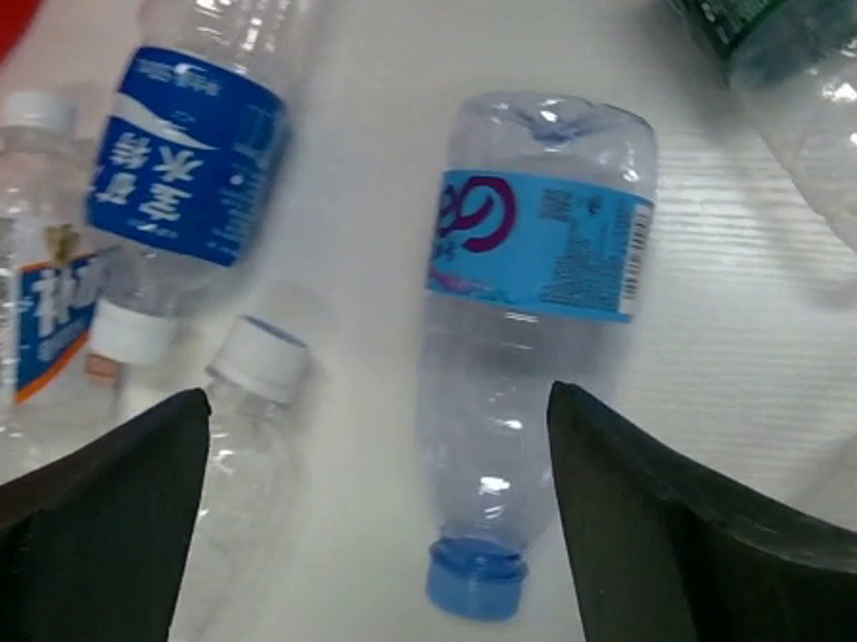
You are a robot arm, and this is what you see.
Planning a pinch grasp: is the white cap at pixel column 261, row 359 narrower than the 1.9 centimeters finger gap?
Options: Yes | No
No
Please report the distance between the lens and the white cap at pixel column 261, row 359.
Options: 8 centimeters | 14 centimeters | 26 centimeters | 4 centimeters
26 centimeters
